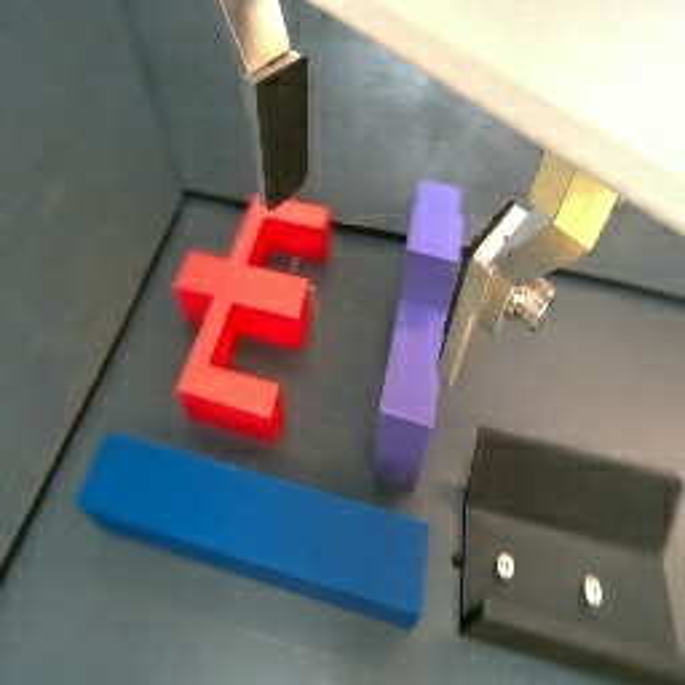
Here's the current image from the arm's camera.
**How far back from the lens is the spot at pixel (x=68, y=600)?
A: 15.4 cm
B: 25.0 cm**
B

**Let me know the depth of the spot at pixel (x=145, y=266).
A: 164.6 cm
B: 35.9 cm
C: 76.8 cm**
B

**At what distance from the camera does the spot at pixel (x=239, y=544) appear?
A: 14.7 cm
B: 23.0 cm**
B

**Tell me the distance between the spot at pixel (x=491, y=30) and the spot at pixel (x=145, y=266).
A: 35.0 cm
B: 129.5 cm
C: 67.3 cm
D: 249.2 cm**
A

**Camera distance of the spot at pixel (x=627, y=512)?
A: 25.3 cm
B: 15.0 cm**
A

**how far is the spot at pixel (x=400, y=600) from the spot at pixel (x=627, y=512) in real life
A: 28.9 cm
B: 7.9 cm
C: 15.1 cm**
C

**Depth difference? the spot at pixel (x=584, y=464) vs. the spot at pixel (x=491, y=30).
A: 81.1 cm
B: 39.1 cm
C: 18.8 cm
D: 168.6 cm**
C

